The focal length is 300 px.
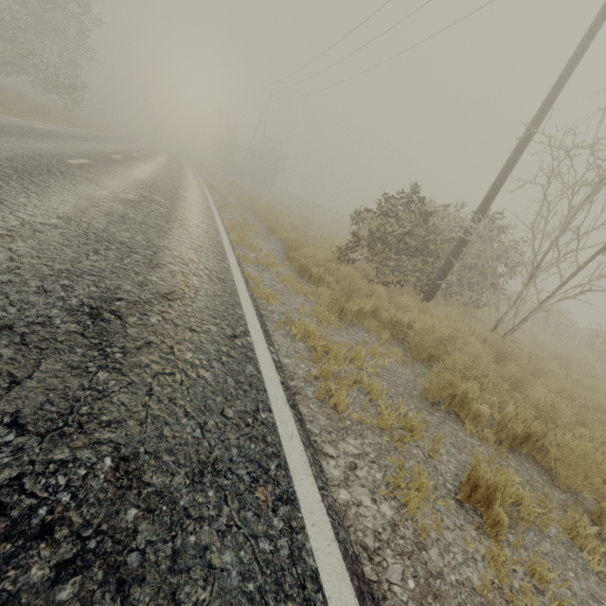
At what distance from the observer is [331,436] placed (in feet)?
8.10

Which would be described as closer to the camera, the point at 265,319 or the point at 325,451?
the point at 325,451

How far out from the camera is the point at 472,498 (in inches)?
94.1

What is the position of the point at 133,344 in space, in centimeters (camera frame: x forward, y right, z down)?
(226, -126, 31)

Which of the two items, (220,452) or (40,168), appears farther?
(40,168)

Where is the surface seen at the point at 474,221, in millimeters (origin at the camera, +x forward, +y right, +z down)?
(8273, 4693, -2236)

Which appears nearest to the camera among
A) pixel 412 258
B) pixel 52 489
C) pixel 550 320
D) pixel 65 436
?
pixel 52 489

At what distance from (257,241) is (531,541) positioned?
8077 millimetres

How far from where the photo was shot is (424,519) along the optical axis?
209 cm

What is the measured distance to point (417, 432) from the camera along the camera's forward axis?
291cm

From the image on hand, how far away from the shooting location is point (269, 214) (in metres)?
13.0

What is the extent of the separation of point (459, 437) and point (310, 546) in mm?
2461

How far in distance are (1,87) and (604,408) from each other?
34.3 meters

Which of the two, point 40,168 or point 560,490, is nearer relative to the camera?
point 560,490

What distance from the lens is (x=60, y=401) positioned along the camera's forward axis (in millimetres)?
1602

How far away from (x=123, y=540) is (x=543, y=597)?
2.53 meters

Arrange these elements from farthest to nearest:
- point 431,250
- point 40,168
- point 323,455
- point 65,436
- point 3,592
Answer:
point 431,250, point 40,168, point 323,455, point 65,436, point 3,592

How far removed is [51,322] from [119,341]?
442 millimetres

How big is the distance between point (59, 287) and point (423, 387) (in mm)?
3869

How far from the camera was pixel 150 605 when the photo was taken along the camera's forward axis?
3.47 feet

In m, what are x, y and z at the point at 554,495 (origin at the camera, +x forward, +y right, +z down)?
(2.99, 2.48, 1.90)

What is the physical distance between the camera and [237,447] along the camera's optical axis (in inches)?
72.0

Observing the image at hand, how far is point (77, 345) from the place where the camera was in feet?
6.59
